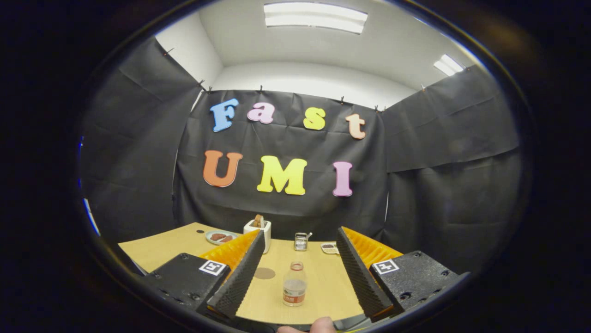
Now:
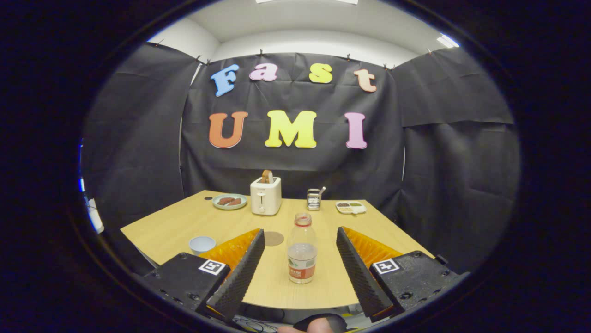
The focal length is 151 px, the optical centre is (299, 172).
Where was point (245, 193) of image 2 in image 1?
[236, 231]
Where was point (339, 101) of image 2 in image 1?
[329, 149]
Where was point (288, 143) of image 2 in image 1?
[278, 189]
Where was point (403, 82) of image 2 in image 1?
[391, 126]
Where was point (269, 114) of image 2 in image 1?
[263, 158]
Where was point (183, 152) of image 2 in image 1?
[176, 182]
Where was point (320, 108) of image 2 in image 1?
[310, 156]
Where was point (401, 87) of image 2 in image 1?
[388, 131]
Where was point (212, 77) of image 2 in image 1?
[212, 108]
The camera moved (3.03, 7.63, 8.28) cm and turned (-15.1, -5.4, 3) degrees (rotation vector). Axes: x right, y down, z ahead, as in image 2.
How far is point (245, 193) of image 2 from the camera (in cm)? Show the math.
In image 1: (236, 231)
Lens distortion: too large to triangulate
Depth ≈ 100.1 cm
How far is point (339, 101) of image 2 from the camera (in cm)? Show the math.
In image 1: (329, 149)
Lens distortion: too large to triangulate
Depth ≈ 97.4 cm
